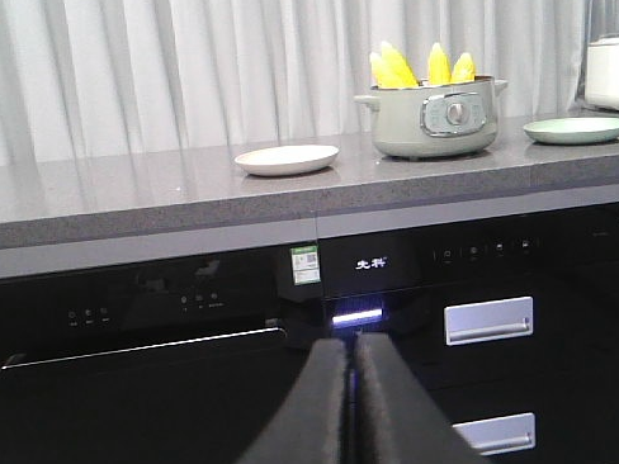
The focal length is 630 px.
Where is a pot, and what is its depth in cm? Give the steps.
Position in the image: (425, 121)
Edge pixels: (373, 124), (496, 113)
Apparent span = sqrt((496 - 373)^2 + (124 - 113)^2) = 123 px
Real span ≈ 22.4 cm
Depth = focal length * real span / apparent span = 630 * 22.4 / 123 = 114.7 cm
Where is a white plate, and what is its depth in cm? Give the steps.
Position in the image: (315, 161)
Edge pixels: (239, 165), (336, 155)
Apparent span = sqrt((336 - 239)^2 + (165 - 155)^2) = 98 px
Real span ≈ 17.5 cm
Depth = focal length * real span / apparent span = 630 * 17.5 / 98 = 112.5 cm
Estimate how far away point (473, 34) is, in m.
1.624
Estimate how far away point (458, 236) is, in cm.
107.8
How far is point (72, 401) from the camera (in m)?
1.043
